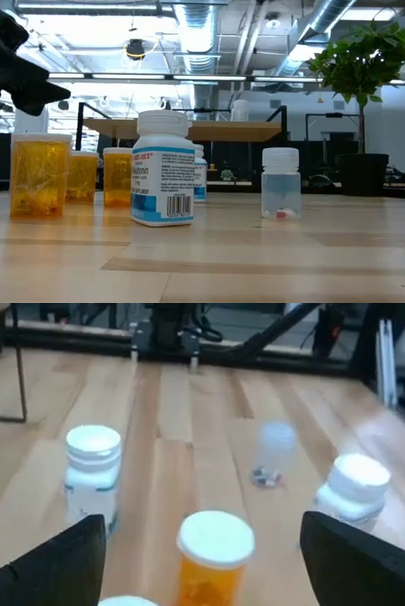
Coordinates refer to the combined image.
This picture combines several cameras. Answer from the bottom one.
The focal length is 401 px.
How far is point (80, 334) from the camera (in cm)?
73.7
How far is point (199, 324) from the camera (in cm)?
72.3
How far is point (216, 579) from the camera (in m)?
0.23
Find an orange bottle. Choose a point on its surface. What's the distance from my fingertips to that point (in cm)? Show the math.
Where the fingertips would meet: at (203, 532), depth ≈ 11.0 cm
Orange bottle: at (211, 567), depth ≈ 22.2 cm
Ahead = object depth - fingertip depth = 22.2 - 11.0 = 11.2 cm
Right of the fingertips ≈ 1.5 cm
Down from the fingertips ≈ 3.9 cm
Distance = √(ahead² + right² + down²) = √(11.2² + 1.5² + 3.9²) = 12.0 cm
